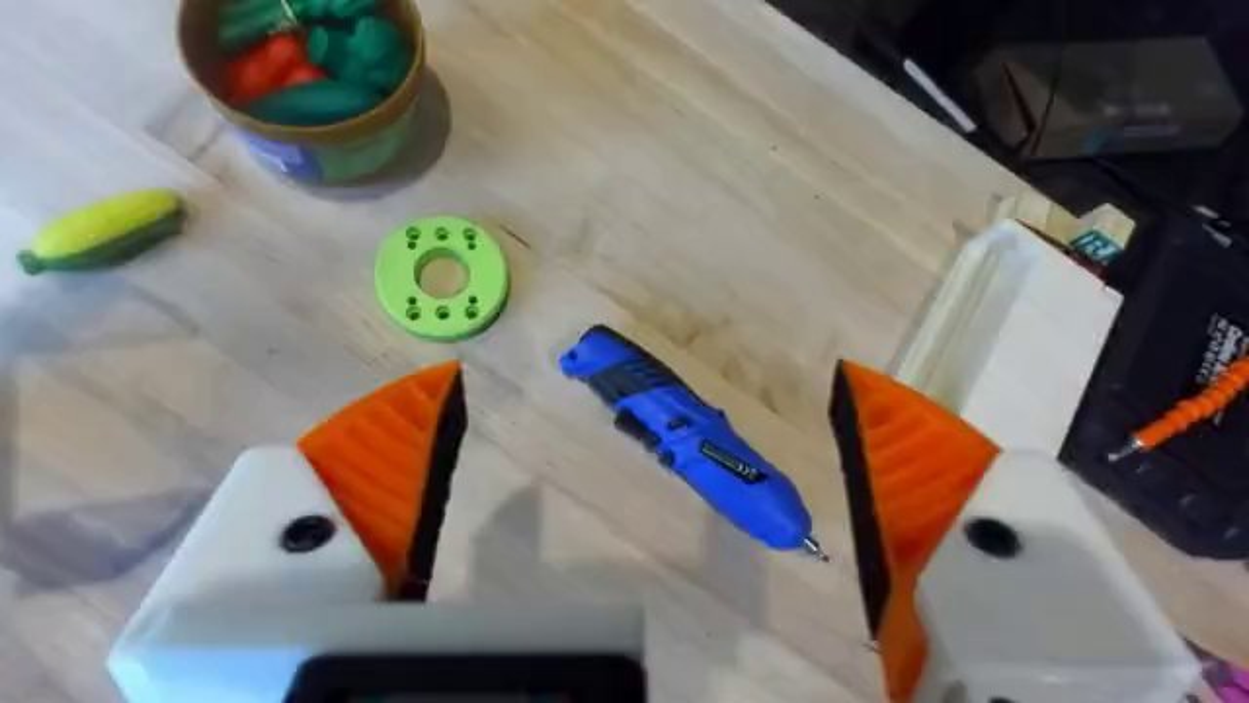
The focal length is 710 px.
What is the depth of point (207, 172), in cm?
49.7
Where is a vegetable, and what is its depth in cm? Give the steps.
Position in the image: (102, 231)
Edges: (91, 203), (114, 265)
Span in the image = sqrt((114 - 91)**2 + (265 - 203)**2) = 66 px
Real span ~ 4.1 cm
Depth = focal length * real span / span in the image = 710 * 4.1 / 66 = 44.1 cm
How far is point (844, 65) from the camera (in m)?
0.63
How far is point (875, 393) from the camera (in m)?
0.17
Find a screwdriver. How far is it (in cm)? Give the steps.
Position in the image: (682, 440)
Edges: (677, 475), (725, 419)
Span in the image = sqrt((725 - 677)**2 + (475 - 419)**2) = 74 px
Real span ~ 5.0 cm
Depth = focal length * real span / span in the image = 710 * 5.0 / 74 = 48.0 cm
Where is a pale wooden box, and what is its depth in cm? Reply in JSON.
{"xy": [1015, 334], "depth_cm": 53.1}
